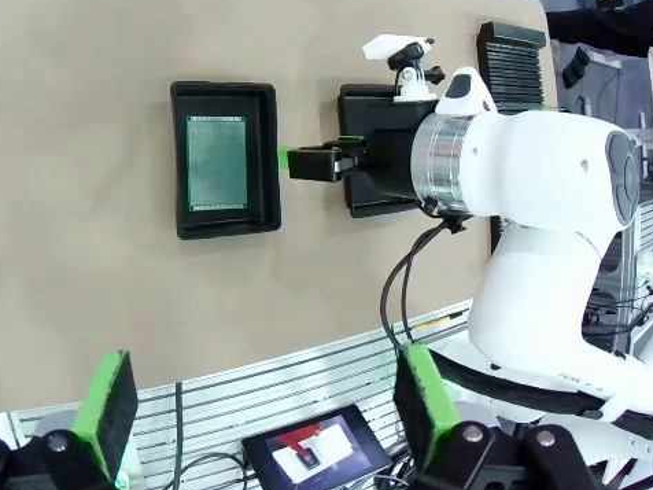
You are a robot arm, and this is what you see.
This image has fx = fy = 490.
The black tray seen at column 229, row 114 sits 63.3 cm from the camera.
Lengthwise, the black tray seen at column 229, row 114 comes in at around 19.1 cm.
